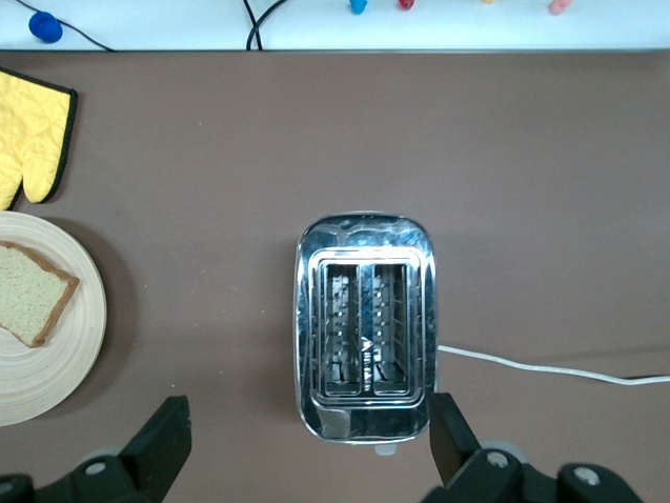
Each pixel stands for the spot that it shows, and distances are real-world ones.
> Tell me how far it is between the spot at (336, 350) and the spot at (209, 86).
About 45.2 centimeters apart.
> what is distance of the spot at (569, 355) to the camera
Looks like 61.3 centimeters.
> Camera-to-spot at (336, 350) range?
The spot at (336, 350) sits about 48.7 centimeters away.
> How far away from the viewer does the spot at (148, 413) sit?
Looks like 60.6 centimeters.
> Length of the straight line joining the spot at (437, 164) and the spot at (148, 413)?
roughly 57.8 centimeters
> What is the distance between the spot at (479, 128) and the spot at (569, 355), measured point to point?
Close to 37.5 centimeters.
